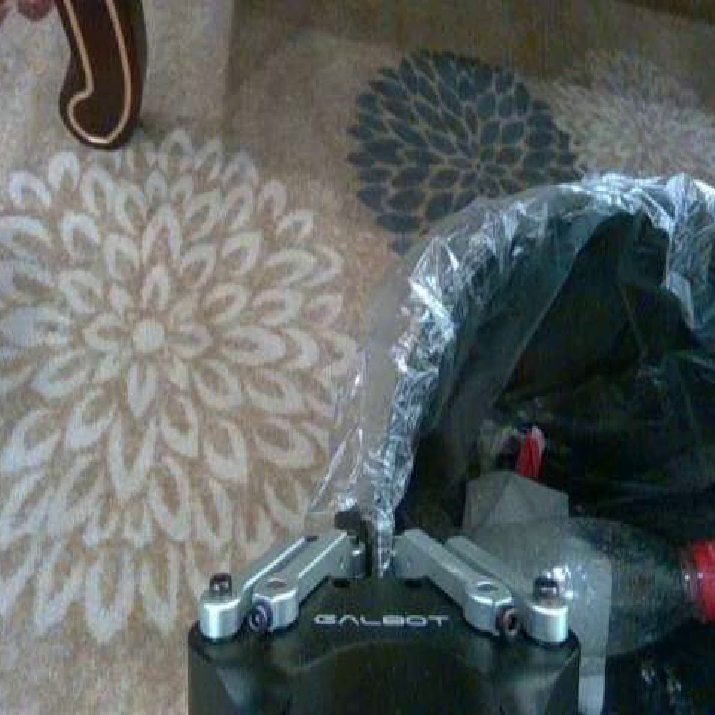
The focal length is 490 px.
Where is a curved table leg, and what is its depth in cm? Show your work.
Position in the image: (102, 93)
Edge pixels: (66, 74), (143, 74)
Size in the image = 143 − 66 = 77 px
Real size ≈ 8.2 cm
Distance from the camera = focal length × real size ÷ size in the image = 490 × 8.2 ÷ 77 = 52.2 cm
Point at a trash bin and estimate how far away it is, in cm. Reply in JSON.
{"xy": [627, 316], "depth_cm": 20.9}
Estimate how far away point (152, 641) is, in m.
0.408
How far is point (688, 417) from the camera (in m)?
0.224
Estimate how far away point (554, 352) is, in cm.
22.8
